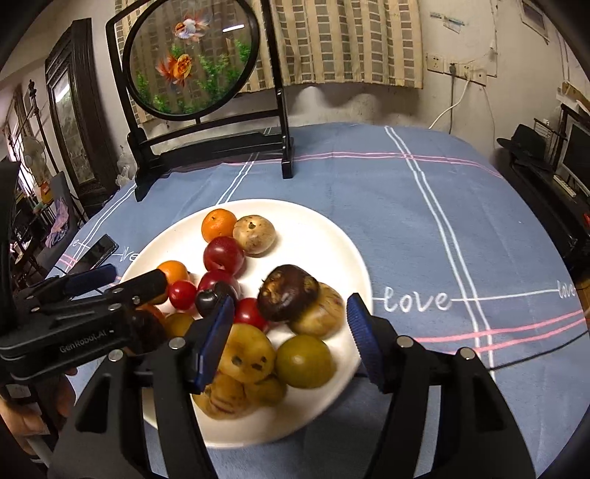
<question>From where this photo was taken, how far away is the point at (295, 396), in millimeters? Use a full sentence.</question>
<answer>The point at (295, 396) appears at a camera distance of 130 mm.</answer>
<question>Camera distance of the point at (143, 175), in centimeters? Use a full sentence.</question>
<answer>Seen from the camera, the point at (143, 175) lies at a depth of 42.5 cm.</answer>
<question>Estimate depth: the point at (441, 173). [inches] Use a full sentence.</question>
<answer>From the viewpoint of this photo, the point at (441, 173) is 11.9 in away.</answer>
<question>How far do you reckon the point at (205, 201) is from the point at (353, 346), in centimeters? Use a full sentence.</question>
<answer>Measured in 3D, the distance from the point at (205, 201) to the point at (353, 346) is 31.2 cm.</answer>
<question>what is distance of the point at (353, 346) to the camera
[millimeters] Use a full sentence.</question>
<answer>The distance between the lens and the point at (353, 346) is 137 mm.</answer>
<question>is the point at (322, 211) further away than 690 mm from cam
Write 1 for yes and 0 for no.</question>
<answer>0</answer>
